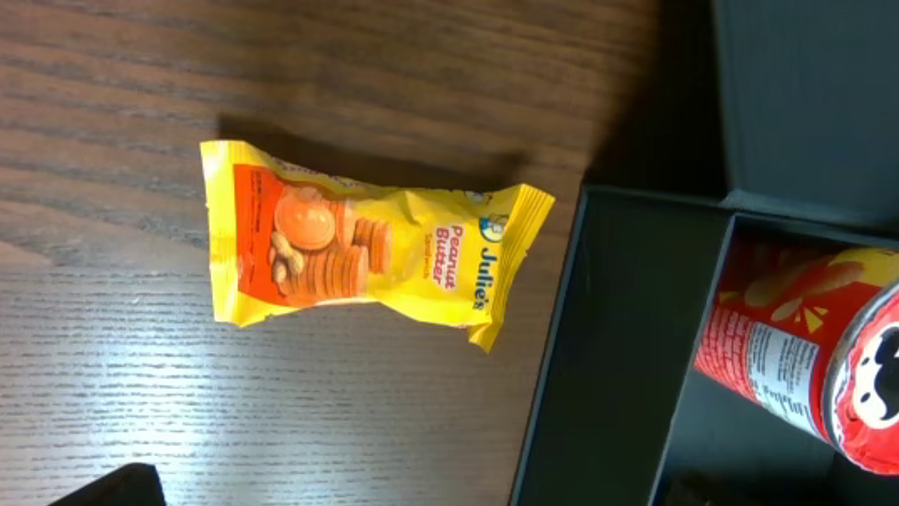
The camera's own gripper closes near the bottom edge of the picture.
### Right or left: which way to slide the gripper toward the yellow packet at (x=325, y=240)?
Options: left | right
left

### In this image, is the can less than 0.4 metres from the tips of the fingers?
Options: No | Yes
Yes

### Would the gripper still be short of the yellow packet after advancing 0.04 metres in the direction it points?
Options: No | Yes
Yes

